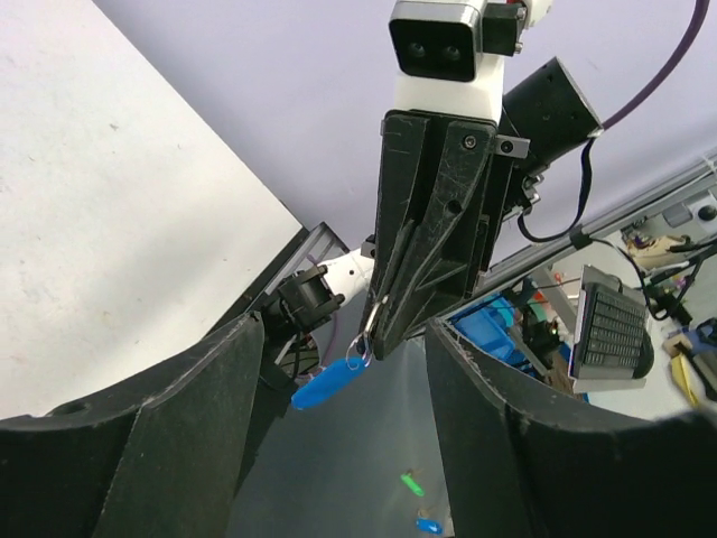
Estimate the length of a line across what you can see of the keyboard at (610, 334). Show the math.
Physical size ≈ 12.4 cm
Edges: (606, 366), (617, 292)
Size in the image = sqrt((617 - 606)^2 + (366 - 292)^2) = 75 px
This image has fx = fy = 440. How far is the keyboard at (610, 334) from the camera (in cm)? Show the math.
Depth = focal length * physical size / size in the image = 440 * 12.4 / 75 = 72.7 cm
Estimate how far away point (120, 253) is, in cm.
57.4
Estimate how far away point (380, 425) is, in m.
0.770
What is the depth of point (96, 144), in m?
0.627
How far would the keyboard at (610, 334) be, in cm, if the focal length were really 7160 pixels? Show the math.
Depth = focal length * physical size / size in the image = 7160 * 12.4 / 75 = 1183.8 cm
